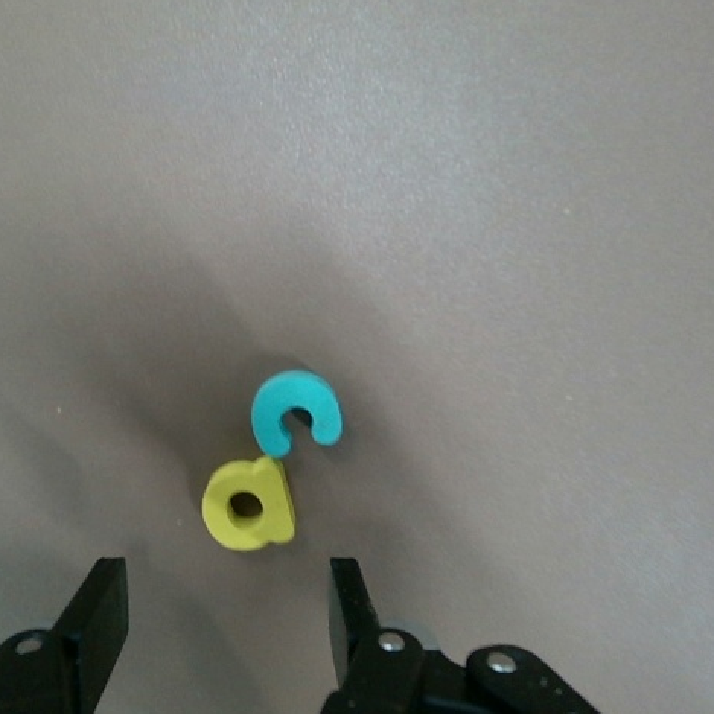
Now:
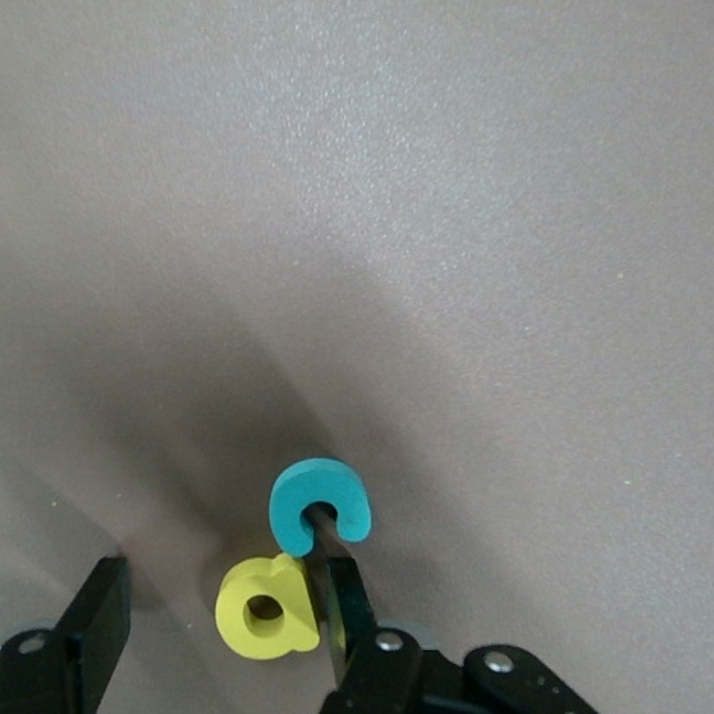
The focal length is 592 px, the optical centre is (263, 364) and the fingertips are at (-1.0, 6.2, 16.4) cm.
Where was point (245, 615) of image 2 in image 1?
[229, 510]
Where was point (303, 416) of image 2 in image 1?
[278, 343]
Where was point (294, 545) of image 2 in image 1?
[274, 447]
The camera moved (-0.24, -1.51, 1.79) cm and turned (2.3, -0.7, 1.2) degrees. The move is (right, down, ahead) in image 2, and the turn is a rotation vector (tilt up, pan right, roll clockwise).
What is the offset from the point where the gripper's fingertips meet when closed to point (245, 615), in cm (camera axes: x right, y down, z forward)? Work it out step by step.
Match in image 1: (229, 510)
Lens distortion: small
Corrected for the turn = (229, 510) rotated by (-2.3, 0.7, -1.2) degrees = (239, 536)
Disparity in y = 536 - 615 = -79 px
Pixels from centre = 536 - 364 = 172 px
Depth = (focal length · move down - pixels from centre · move ahead) / disparity = (592 · (-1.51) - 172 · 1.79) / (-79) = (-893.92 - 307.88) / (-79) = -1201.8 / (-79) = 15.2 cm
Right of the camera = (x - centre x) · depth / focal length = (245 - 263) · 15.2 / 592 = -0.5 cm
Down from the camera = (y - centre y) · depth / focal length = (615 - 364) · 15.2 / 592 = 6.4 cm
Offset = (right, down, depth) - fingertips = (-0.5, 6.4, 15.2) - (-1.0, 6.2, 16.4) = (0.5, 0.2, -1.2) cm
If I closed now, would that point be between the fingertips? yes
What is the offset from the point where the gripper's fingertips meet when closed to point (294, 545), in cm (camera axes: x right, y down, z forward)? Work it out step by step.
Match in image 1: (274, 447)
Lens distortion: small
Corrected for the turn = (274, 447) rotated by (-2.3, 0.7, -1.2) degrees = (283, 471)
Disparity in y = 471 - 545 = -74 px
Pixels from centre = 471 - 364 = 107 px
Depth = (focal length · move down - pixels from centre · move ahead) / disparity = (592 · (-1.51) - 107 · 1.79) / (-74) = (-893.92 - 191.53) / (-74) = -1085.45 / (-74) = 14.7 cm
Right of the camera = (x - centre x) · depth / focal length = (294 - 263) · 14.7 / 592 = 0.8 cm
Down from the camera = (y - centre y) · depth / focal length = (545 - 364) · 14.7 / 592 = 4.5 cm
Offset = (right, down, depth) - fingertips = (0.8, 4.5, 14.7) - (-1.0, 6.2, 16.4) = (1.8, -1.7, -1.7) cm
If I closed now, would that point be between the fingertips? no
